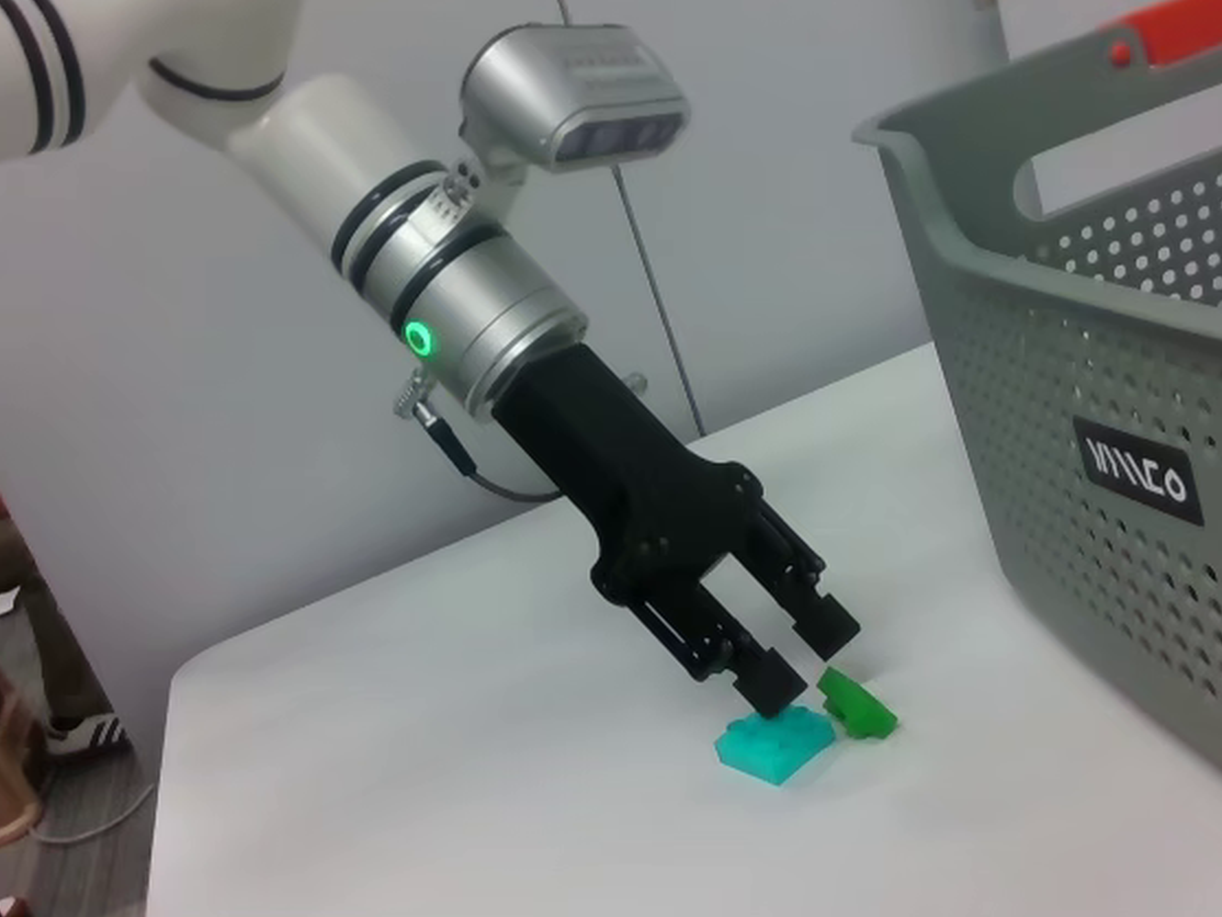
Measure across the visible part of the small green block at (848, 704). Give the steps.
Physical size ≈ 3.2 cm
Endpoints: (820, 679), (884, 736)
Size in pixels = √((884 - 820)² + (736 - 679)²) = 86 px
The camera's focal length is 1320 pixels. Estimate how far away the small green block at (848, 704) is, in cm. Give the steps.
Distance from the camera = focal length · physical size / size in pixels = 1320 · 3.2 / 86 = 49.1 cm
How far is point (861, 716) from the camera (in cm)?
48.5
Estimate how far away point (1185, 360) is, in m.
0.327
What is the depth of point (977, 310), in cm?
44.2
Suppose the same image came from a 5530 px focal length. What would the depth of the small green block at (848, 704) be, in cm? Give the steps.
Distance from the camera = focal length · physical size / size in pixels = 5530 · 3.2 / 86 = 205.8 cm
